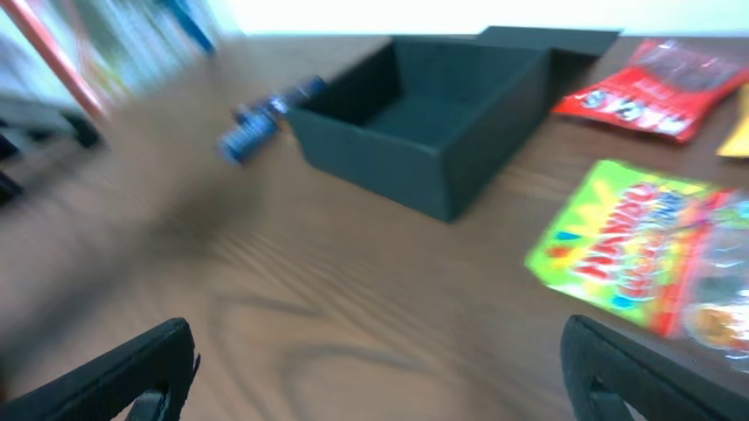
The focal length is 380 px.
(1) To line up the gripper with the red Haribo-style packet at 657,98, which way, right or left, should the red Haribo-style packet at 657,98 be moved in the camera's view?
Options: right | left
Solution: left
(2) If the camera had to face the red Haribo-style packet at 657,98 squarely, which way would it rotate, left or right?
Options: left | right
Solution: right
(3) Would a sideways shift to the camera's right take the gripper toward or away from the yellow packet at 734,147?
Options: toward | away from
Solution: toward
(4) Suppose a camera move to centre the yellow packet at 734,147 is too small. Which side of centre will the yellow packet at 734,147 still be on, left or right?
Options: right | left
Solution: right
